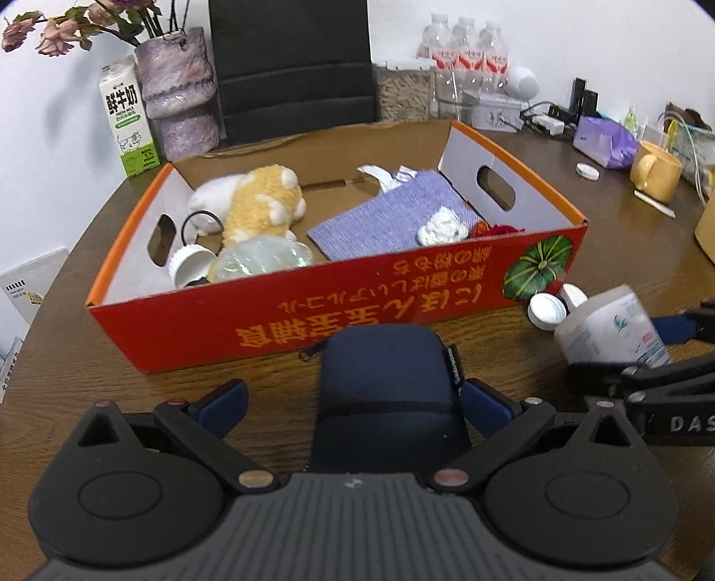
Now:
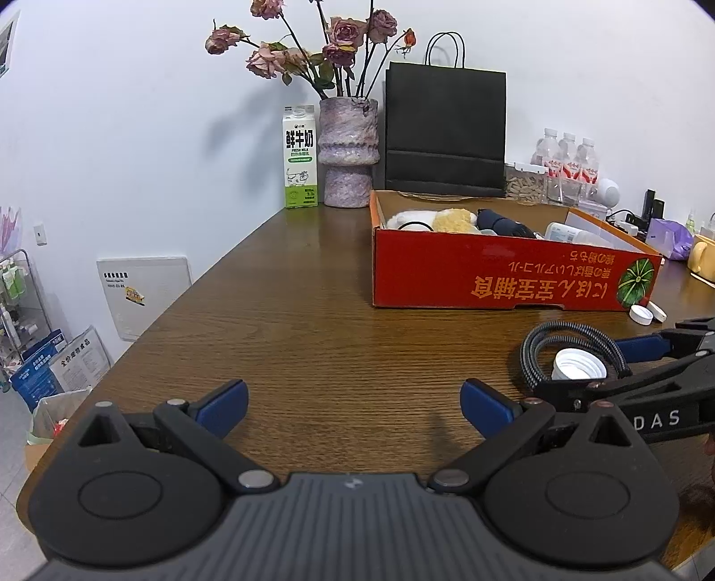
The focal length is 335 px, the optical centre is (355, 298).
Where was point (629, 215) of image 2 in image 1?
[552, 107]
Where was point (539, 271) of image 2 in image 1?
[338, 302]
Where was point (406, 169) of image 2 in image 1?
[245, 98]
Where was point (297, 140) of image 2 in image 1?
[120, 101]
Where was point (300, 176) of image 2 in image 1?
[132, 140]
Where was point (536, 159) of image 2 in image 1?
[422, 50]
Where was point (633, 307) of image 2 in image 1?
[534, 300]
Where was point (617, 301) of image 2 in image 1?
[505, 298]
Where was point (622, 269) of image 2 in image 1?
[509, 260]
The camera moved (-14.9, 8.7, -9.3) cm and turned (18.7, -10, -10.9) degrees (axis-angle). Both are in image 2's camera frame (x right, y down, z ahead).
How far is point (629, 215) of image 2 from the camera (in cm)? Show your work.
Same point in image 1: (552, 107)
Lens distortion: too large to triangulate
Depth ~ 70.0 cm
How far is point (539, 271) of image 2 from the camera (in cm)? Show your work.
Same point in image 1: (338, 302)
Lens distortion: too large to triangulate
Depth ~ 26.8 cm
